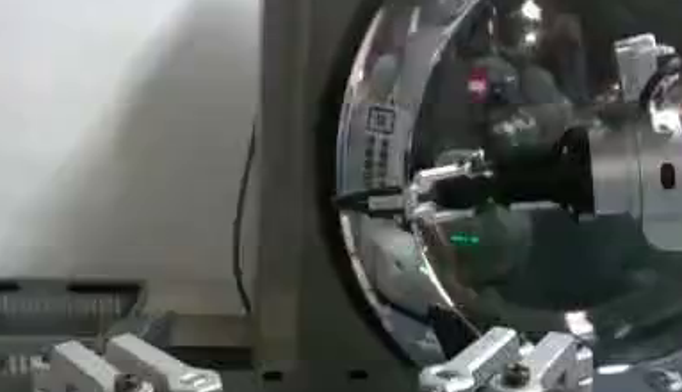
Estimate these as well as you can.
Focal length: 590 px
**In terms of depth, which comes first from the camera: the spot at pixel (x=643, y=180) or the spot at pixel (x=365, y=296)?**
the spot at pixel (x=643, y=180)

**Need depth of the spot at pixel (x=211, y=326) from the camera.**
roughly 1432 mm

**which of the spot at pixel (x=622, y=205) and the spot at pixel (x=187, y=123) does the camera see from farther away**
the spot at pixel (x=187, y=123)

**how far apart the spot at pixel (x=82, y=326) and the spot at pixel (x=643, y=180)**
roughly 1070 mm

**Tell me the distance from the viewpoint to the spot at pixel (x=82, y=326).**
roughly 1156 mm

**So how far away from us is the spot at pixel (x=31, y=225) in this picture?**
roughly 1321 mm

